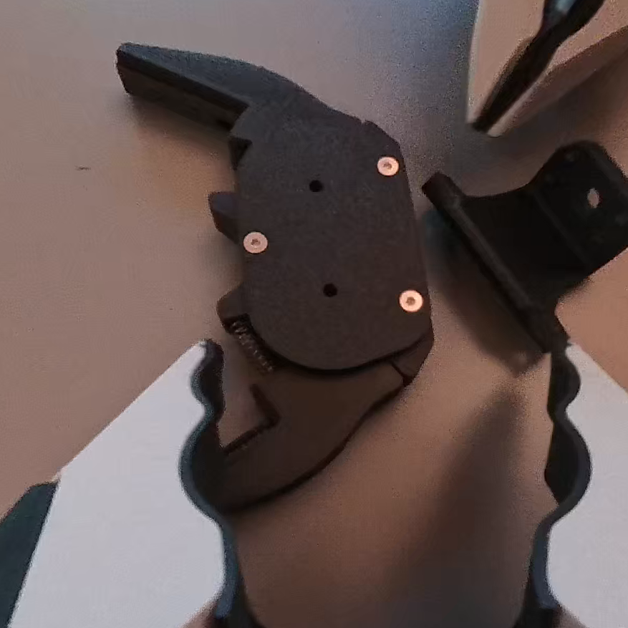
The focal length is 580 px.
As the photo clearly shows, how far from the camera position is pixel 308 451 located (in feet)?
0.44

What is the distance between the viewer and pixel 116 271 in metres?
0.17

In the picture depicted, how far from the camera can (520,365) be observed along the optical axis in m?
0.16

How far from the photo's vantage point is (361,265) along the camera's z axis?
15.1cm

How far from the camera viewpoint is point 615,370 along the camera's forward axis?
159 millimetres

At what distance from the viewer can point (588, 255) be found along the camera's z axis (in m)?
0.16

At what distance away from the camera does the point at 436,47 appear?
0.21 metres

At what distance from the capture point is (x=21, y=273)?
17.3 centimetres

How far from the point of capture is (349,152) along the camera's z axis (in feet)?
0.54
